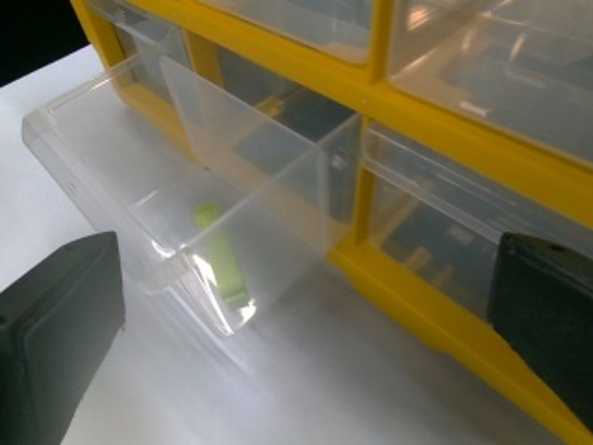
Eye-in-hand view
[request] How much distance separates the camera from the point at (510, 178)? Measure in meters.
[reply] Around 0.120 meters.
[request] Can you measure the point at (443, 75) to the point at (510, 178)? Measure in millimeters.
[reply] Close to 37 millimeters.
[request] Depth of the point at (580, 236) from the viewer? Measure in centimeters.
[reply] Maybe 11.9 centimeters.
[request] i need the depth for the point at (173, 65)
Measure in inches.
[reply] It's 7.9 inches away.
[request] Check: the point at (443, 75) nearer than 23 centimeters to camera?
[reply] Yes.
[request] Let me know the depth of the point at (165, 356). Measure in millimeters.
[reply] It's roughly 205 millimeters from the lens.
